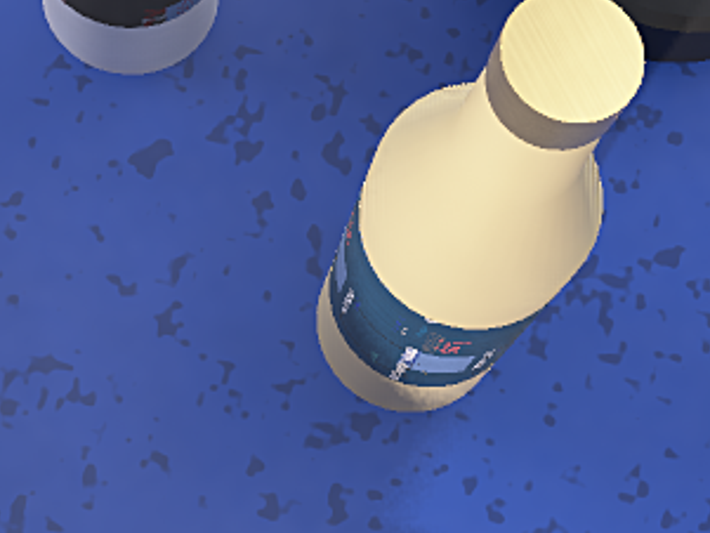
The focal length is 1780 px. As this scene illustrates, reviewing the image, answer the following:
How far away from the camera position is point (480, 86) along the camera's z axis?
386 millimetres

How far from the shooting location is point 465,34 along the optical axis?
2.015 feet

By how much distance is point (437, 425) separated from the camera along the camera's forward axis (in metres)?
0.576

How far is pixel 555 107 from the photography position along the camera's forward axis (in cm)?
36.0

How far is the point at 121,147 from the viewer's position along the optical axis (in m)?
0.589
